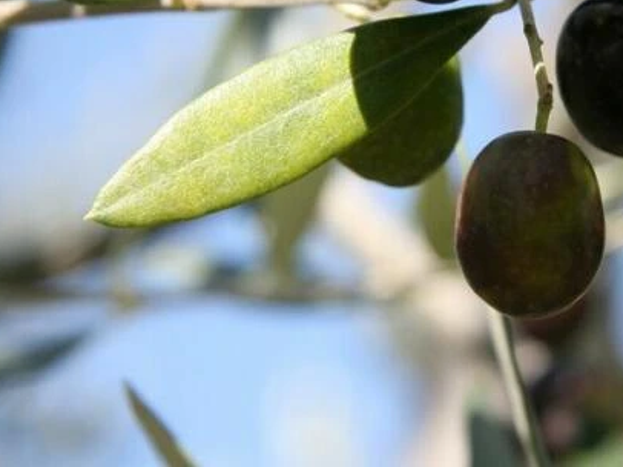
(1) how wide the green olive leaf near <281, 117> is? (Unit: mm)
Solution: 14
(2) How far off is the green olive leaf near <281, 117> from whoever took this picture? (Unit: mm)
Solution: 317
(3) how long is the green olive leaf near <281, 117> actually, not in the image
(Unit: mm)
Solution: 55
